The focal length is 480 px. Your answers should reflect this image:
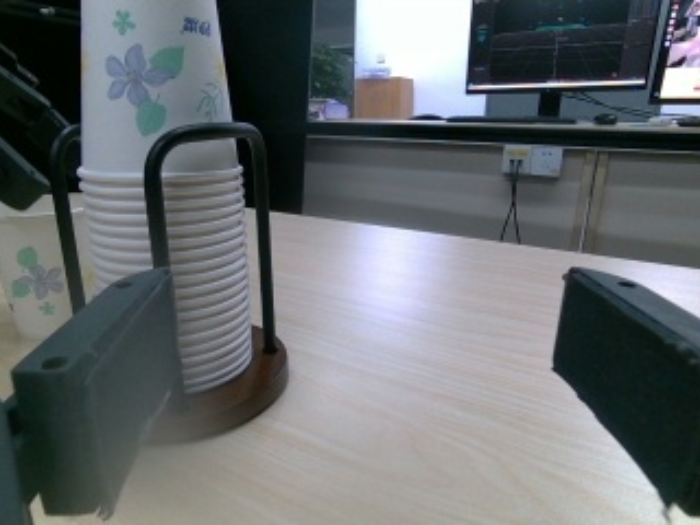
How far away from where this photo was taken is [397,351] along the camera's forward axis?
0.281 metres

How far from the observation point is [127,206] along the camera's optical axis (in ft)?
0.597

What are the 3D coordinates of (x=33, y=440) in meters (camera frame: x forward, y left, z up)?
(0.062, 0.043, -0.024)

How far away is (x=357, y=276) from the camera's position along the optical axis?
0.401 m

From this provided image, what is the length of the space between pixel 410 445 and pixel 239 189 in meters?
0.134

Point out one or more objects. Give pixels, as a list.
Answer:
- thin black wire hoops [156, 200]

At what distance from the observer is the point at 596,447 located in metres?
0.203

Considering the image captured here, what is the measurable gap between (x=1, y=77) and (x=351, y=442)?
0.945ft

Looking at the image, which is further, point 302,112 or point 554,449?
point 302,112

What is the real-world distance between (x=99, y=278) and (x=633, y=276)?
0.419 metres

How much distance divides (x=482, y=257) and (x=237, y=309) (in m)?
0.301

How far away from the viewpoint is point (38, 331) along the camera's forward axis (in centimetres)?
28.0

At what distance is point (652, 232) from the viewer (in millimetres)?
1390

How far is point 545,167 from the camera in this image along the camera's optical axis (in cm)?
145.5

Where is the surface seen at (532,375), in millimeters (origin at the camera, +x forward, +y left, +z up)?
(258, -97, -60)

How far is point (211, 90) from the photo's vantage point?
193 mm

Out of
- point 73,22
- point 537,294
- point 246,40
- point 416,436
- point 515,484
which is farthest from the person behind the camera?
point 246,40

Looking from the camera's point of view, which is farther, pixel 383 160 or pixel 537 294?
pixel 383 160
